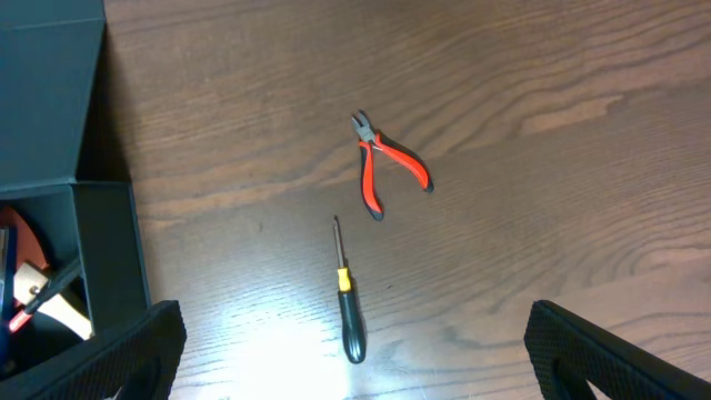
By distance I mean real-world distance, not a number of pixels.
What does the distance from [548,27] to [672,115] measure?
0.168 m

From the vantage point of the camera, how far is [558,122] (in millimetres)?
383

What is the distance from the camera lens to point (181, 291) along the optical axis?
37.4 cm

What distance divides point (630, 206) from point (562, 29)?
0.672 feet

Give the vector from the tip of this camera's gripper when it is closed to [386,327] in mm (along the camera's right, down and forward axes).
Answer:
(36, 103, 290)

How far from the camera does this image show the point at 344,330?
1.217 ft

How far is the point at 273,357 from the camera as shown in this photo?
1.249 ft

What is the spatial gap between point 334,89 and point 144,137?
0.200 metres

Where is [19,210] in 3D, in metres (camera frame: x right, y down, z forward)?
(-0.330, 0.012, 0.354)

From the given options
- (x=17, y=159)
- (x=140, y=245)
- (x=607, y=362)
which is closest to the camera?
(x=607, y=362)

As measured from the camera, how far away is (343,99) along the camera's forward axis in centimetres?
37.2

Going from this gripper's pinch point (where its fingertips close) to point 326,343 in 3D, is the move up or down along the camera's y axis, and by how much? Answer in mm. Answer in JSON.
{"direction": "down", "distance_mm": 120}

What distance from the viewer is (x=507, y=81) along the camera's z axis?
37.9 cm

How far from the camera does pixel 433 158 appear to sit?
1.243ft

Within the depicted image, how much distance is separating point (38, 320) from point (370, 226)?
0.351 m

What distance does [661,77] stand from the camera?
1.266ft

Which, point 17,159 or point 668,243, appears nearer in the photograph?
point 17,159

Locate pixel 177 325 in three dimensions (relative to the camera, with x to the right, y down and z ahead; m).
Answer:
(-0.045, 0.033, 0.093)

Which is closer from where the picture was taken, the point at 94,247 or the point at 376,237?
the point at 94,247

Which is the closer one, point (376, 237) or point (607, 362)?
point (607, 362)

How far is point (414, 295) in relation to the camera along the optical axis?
0.385 metres

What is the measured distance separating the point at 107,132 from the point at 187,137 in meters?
0.081

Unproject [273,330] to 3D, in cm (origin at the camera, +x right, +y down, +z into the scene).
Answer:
(-8.3, 13.9, 38.0)

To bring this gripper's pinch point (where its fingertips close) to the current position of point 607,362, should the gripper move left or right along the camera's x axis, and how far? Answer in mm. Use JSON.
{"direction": "right", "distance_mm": 49}

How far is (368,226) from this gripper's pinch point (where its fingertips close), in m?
0.285

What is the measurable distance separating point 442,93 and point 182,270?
327 mm

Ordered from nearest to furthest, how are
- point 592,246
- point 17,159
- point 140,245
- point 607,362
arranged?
point 607,362 → point 17,159 → point 140,245 → point 592,246
